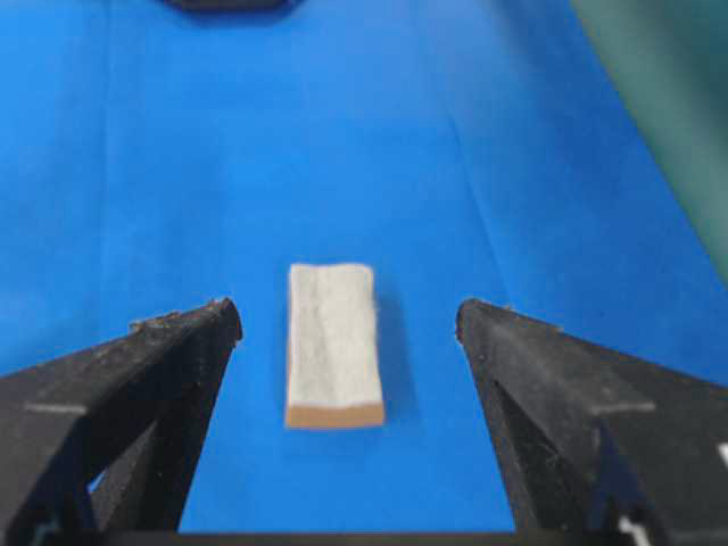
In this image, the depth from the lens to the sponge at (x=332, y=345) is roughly 44.9 cm.
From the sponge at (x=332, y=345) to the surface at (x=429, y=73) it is 32.6 cm.
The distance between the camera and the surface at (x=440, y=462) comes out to 43.1 cm.
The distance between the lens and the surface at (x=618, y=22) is 67.3 cm.
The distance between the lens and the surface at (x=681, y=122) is 59.3 cm.
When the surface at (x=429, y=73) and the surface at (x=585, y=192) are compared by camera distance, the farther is the surface at (x=429, y=73).
